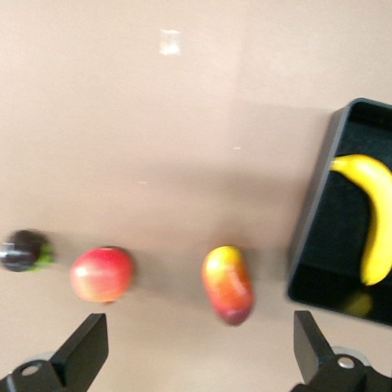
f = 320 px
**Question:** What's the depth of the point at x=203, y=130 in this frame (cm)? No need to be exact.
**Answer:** around 43 centimeters

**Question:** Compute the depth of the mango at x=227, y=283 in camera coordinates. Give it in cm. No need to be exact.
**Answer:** around 43 centimeters

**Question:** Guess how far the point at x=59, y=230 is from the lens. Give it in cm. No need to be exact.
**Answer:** around 52 centimeters

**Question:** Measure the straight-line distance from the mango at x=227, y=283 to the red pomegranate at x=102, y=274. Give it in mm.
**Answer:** around 175 millimeters

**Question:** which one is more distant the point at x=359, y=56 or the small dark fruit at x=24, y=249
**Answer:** the small dark fruit at x=24, y=249

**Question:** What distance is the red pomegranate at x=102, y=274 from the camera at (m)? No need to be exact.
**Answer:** around 0.45 meters

